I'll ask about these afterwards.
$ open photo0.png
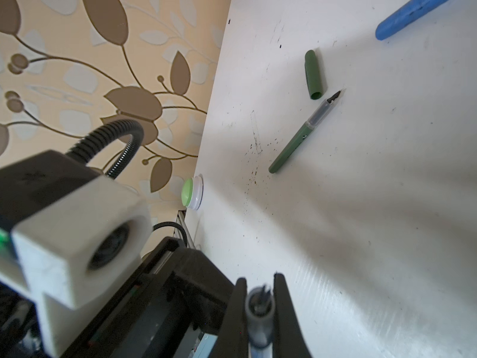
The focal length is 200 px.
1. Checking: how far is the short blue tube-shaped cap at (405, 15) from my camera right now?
roughly 13.5 centimeters
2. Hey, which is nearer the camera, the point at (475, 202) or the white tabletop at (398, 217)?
the point at (475, 202)
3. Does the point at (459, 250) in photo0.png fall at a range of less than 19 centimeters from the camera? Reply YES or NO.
YES
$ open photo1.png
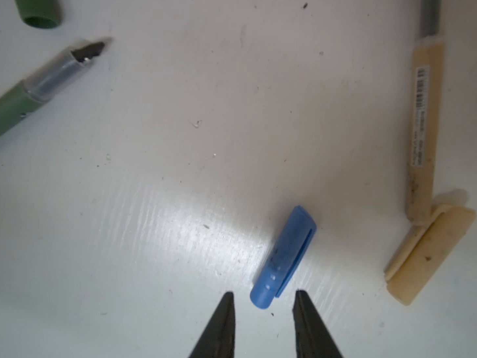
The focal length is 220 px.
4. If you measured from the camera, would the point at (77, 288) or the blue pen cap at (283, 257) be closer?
the blue pen cap at (283, 257)
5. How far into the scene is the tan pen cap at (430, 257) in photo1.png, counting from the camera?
roughly 10.2 centimeters
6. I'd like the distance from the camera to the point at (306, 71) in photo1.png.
roughly 10.4 centimeters
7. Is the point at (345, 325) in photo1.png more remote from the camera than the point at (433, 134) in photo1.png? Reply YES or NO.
YES
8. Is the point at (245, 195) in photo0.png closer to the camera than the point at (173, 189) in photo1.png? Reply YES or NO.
NO
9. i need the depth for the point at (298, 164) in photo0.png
roughly 23.1 centimeters
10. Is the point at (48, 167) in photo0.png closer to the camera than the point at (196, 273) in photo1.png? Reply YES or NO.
YES
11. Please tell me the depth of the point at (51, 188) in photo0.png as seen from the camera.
roughly 6.9 centimeters
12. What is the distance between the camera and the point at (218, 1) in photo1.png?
roughly 10.4 centimeters
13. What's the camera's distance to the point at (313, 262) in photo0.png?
roughly 19.3 centimeters
